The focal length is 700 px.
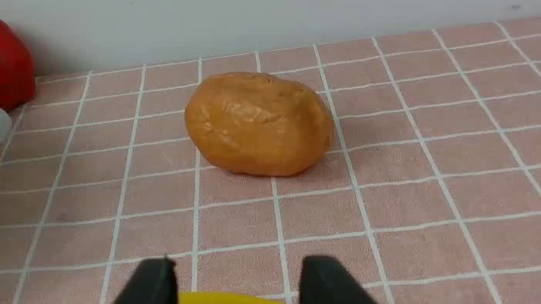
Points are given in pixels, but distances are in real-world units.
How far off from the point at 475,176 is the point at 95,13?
1.019 feet

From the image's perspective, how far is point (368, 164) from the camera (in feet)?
1.336

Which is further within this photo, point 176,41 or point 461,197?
point 176,41

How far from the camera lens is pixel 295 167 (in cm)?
39.1

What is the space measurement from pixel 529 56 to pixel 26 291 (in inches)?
13.78

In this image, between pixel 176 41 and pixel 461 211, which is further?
pixel 176 41

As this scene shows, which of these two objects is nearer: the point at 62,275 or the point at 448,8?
the point at 62,275

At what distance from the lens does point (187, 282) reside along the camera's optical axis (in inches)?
13.83

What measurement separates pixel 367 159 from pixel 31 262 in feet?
0.651

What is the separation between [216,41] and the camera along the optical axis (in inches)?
21.67

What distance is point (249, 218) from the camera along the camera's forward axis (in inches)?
15.10

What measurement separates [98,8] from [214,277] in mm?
272

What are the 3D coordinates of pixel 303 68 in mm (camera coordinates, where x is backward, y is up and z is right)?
(-515, 61, 24)

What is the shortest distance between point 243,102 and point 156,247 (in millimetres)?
92

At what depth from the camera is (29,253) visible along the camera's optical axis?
1.269 feet

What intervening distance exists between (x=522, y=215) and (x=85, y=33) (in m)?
0.351

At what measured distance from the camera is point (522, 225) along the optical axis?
349 mm

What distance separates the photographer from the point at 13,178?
453 mm

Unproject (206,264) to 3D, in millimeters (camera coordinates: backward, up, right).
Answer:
(-359, -58, -33)

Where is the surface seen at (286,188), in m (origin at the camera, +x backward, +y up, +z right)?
(-0.401, -0.021, 0.009)

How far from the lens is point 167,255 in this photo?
368 mm
